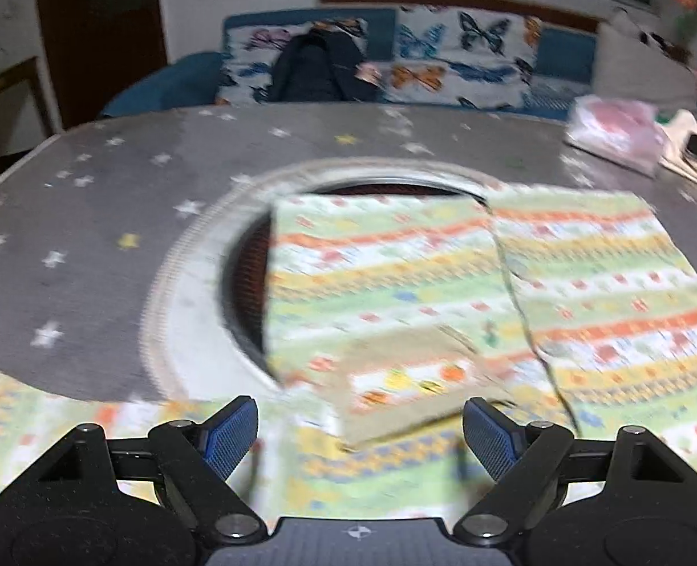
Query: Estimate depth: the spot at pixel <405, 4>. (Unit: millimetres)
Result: 1610 mm
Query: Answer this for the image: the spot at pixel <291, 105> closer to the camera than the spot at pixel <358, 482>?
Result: Nope
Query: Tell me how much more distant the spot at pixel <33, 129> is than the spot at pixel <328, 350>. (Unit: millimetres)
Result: 1837 mm
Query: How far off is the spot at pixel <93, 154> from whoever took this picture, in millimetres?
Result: 469 mm
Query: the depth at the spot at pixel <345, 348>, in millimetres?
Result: 217 mm
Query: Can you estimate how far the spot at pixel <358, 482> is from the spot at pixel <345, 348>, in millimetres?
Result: 77 mm
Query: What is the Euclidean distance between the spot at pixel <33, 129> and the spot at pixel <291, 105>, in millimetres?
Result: 2589 mm
